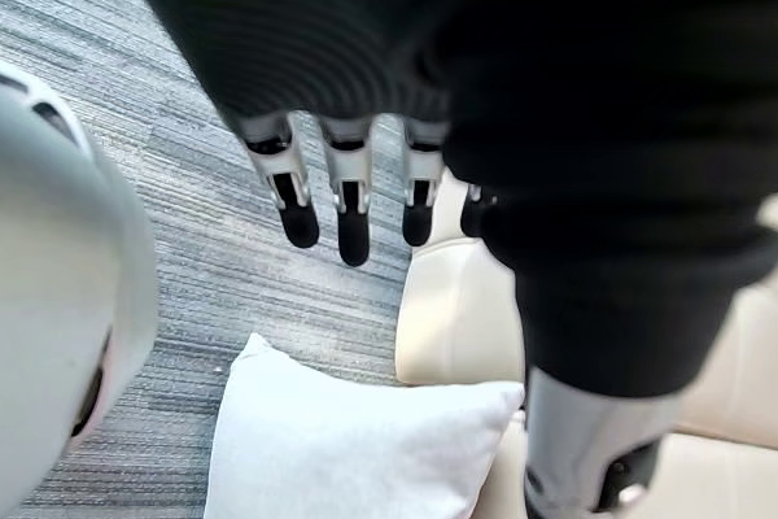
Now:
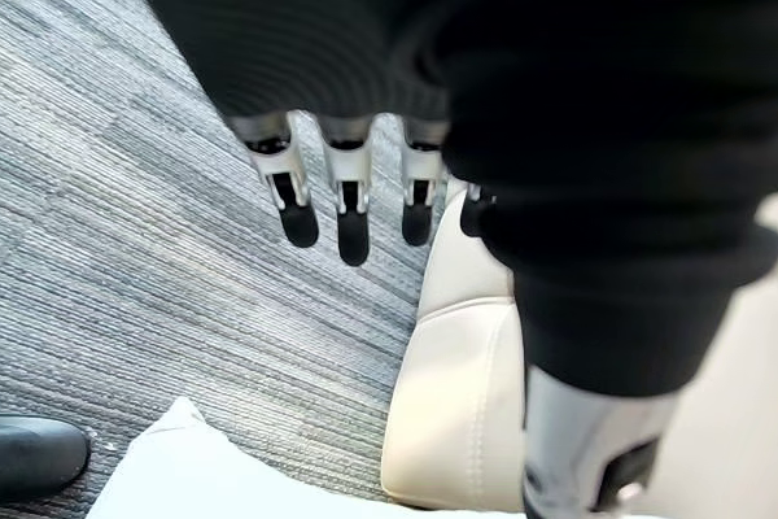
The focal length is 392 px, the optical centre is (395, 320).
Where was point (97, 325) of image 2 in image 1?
[188, 293]
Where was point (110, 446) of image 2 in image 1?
[218, 369]
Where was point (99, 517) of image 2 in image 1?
[226, 410]
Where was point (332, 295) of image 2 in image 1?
hidden
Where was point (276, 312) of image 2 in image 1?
[304, 263]
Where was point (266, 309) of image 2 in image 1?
[296, 262]
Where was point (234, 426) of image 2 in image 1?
[291, 348]
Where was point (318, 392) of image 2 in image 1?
[345, 318]
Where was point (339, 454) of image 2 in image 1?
[366, 359]
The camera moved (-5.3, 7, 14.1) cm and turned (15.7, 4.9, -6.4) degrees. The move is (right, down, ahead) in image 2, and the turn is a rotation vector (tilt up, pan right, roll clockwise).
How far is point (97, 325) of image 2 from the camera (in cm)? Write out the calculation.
Match in image 1: (188, 293)
Lens distortion: small
Corrected for the turn = (188, 293) rotated by (-15.7, -4.9, 6.4) degrees = (139, 376)
Disparity in y = 376 - 325 = 51 px
Pixels from centre = 376 - 320 = 56 px
Depth = (focal length × move down - pixels from centre × move ahead) / disparity = (392 × 7 - 56 × 14.1) / 51 = (2744 - 789.6) / 51 = 1954.4 / 51 = 38.3 cm
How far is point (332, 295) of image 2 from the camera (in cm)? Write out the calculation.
Match in image 1: hidden, so can't triangulate
Estimated depth ≈ 54.1 cm
